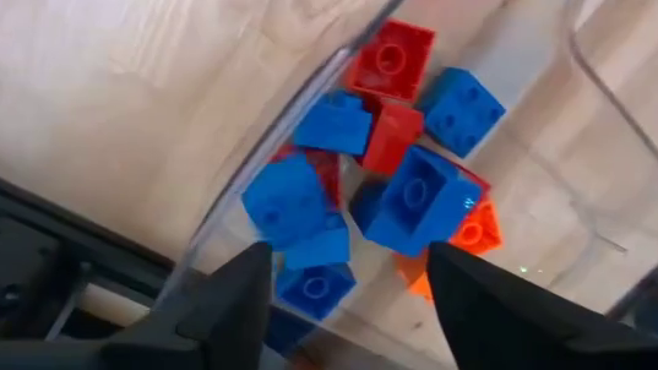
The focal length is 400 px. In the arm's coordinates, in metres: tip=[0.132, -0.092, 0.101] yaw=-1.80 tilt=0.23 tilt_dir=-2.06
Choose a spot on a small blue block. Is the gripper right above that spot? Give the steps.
Small blue block: pixel (335, 128)
Where the gripper would land: (299, 176)
Offset right in the picture ≈ 0.017 m
Offset up in the picture ≈ 0.020 m
Picture right, in the arm's axes = (cos(yaw), sin(yaw)) = (cos(-1.80), sin(-1.80)) = (-0.227, -0.974)
Picture up, in the arm's axes = (-sin(yaw), cos(yaw)) = (0.974, -0.227)
Move = offset right · picture right + offset up · picture up = 0.017 · (-0.227, -0.974) + 0.020 · (0.974, -0.227) = (0.016, -0.021) m
Goal = tip + move = (0.132, -0.092) + (0.016, -0.021) = (0.148, -0.113) m
Length of the move = √(0.016² + (-0.021)²) = 0.026 m
Lined up (within 0.02 m)? 0.026 ≥ 0.02, so no
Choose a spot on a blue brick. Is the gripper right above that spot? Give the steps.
Blue brick: pixel (408, 212)
Where the gripper would land: (299, 176)
Offset right in the picture ≈ 0.047 m
Offset up in the picture ≈ -0.016 m
Picture right, in the arm's axes = (cos(yaw), sin(yaw)) = (cos(-1.80), sin(-1.80)) = (-0.227, -0.974)
Picture up, in the arm's axes = (-sin(yaw), cos(yaw)) = (0.974, -0.227)
Move = offset right · picture right + offset up · picture up = 0.047 · (-0.227, -0.974) + (-0.016) · (0.974, -0.227) = (-0.026, -0.042) m
Goal = tip + move = (0.132, -0.092) + (-0.026, -0.042) = (0.106, -0.134) m
Length of the move = √((-0.026)² + (-0.042)²) = 0.049 m
Lined up (within 0.02 m)? 0.049 ≥ 0.02, so no
